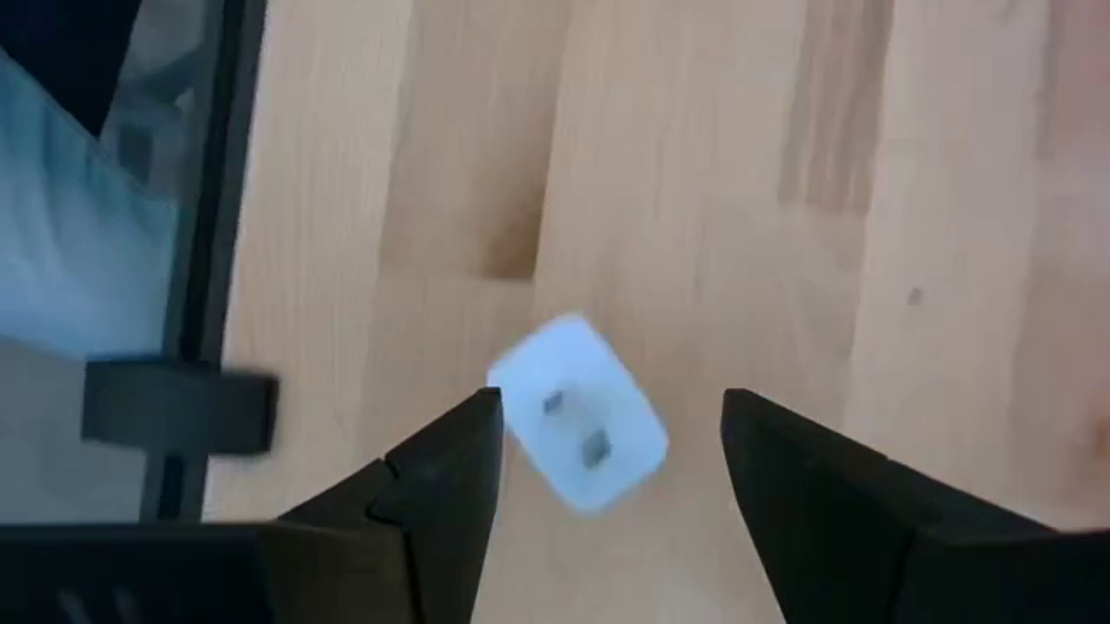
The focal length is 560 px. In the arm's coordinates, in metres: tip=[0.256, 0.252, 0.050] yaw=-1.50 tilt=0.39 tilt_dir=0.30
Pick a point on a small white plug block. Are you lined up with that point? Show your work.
Small white plug block: pixel (578, 418)
Spot straight below the gripper: (608, 381)
Gap right in the image: about -0.009 m
Gap up in the image: about -0.010 m
Image right, in the arm's axes = (cos(yaw), sin(yaw)) = (cos(-1.50), sin(-1.50)) = (0.071, -0.997)
Image up, in the arm's axes = (-sin(yaw), cos(yaw)) = (0.997, 0.071)
Move = gap right * image right + gap up * image up = -0.009 * (0.071, -0.997) + (-0.010) * (0.997, 0.071) = (-0.011, 0.008) m
New position = tip + move = (0.256, 0.252) + (-0.011, 0.008) = (0.245, 0.260) m
Distance to move = sqrt((-0.011)^2 + 0.008^2) = 0.014 m
Lined up (within 0.02 m)? 0.014 < 0.02, so yes
